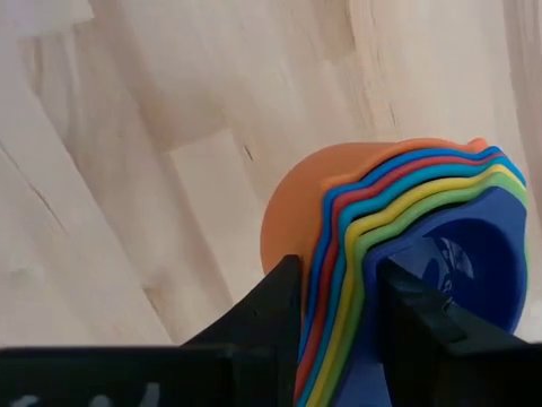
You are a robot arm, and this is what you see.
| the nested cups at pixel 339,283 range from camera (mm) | 90 |
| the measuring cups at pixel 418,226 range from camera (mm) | 93 |
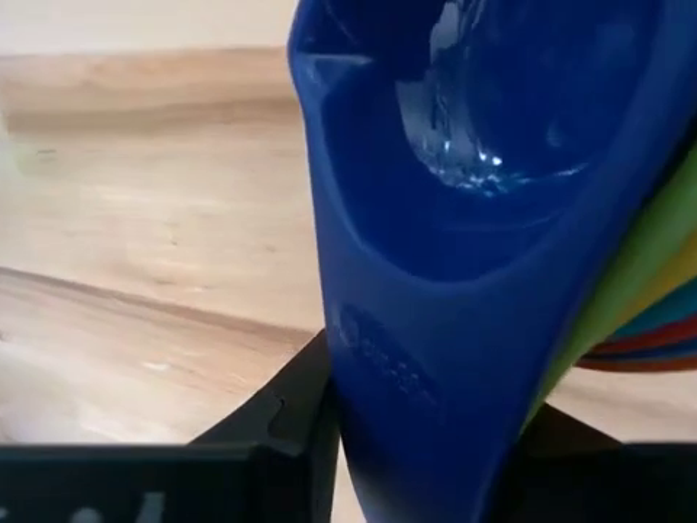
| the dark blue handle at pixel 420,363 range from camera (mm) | 70 |
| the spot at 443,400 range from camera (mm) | 69 |
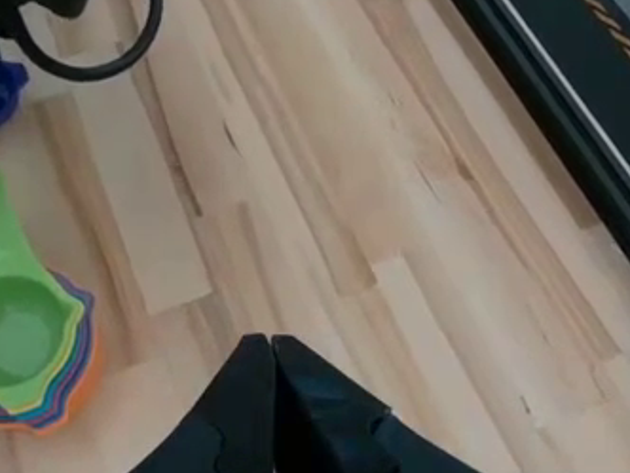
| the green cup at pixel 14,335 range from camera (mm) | 292 |
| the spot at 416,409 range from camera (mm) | 364 |
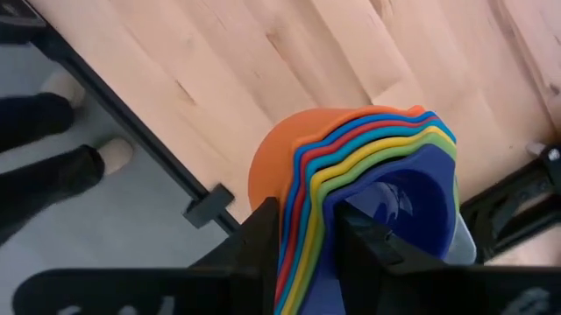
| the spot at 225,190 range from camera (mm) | 312 |
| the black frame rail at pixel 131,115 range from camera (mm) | 285 |
